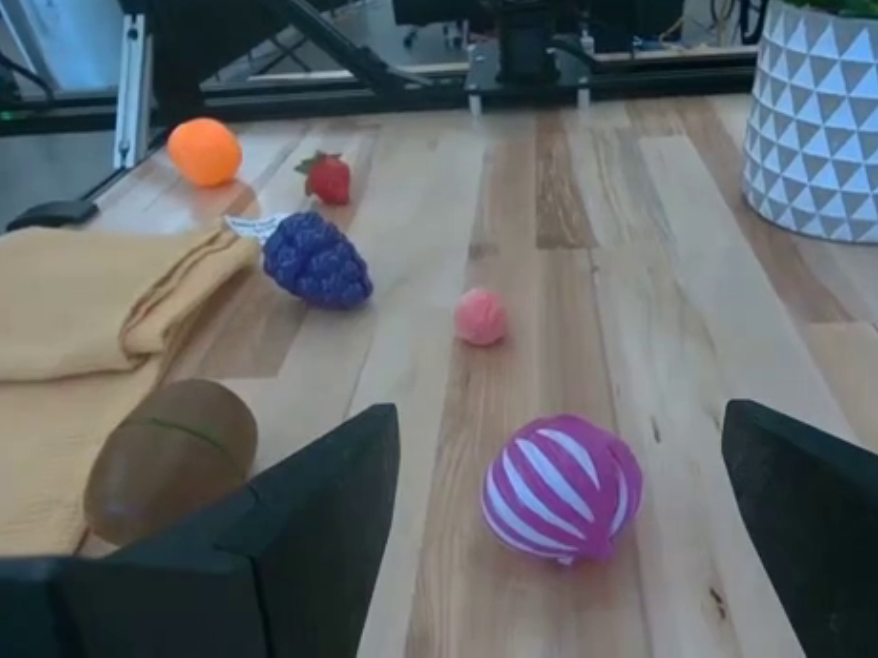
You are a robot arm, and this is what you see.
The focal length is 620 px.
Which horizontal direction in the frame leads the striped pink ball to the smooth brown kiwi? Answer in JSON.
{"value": "left"}

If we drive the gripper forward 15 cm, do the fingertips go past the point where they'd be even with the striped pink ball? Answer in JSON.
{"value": true}

